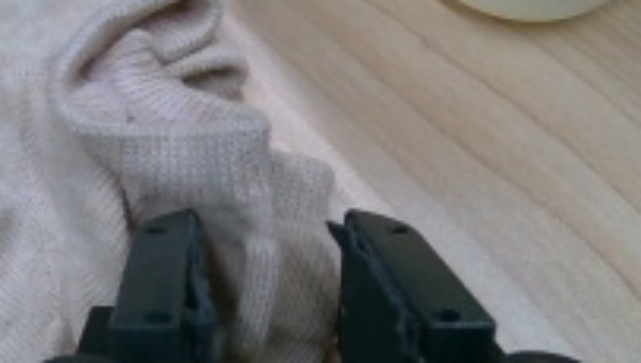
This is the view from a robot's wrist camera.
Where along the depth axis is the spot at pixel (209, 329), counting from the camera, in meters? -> 0.075m from the camera.
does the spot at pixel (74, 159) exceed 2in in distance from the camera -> yes
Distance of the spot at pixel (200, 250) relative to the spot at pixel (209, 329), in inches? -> They're about 0.6in apart.
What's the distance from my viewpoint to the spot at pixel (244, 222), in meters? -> I'd estimate 0.091m.
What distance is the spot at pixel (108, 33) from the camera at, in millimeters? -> Close to 107mm.
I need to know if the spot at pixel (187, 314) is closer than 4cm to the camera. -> no
